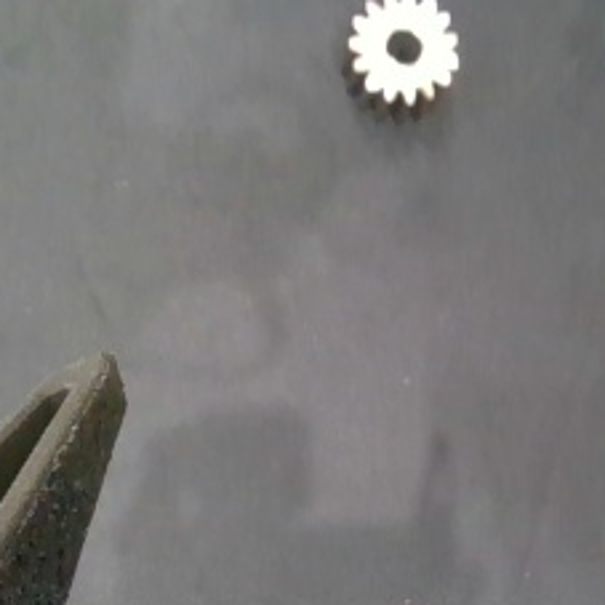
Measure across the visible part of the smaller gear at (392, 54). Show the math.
Physical size ≈ 4.1 cm
Opposite edges: (350, 54), (457, 54)
Apparent size = 457 - 350 = 107 px
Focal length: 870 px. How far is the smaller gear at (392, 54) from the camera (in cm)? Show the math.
Distance from the camera = focal length * physical size / apparent size = 870 * 4.1 / 107 = 33.3 cm
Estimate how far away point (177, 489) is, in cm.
34.1
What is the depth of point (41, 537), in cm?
9.6
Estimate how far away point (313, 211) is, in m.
0.348
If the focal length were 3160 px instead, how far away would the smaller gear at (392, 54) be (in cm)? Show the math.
Distance from the camera = focal length * physical size / apparent size = 3160 * 4.1 / 107 = 121.1 cm
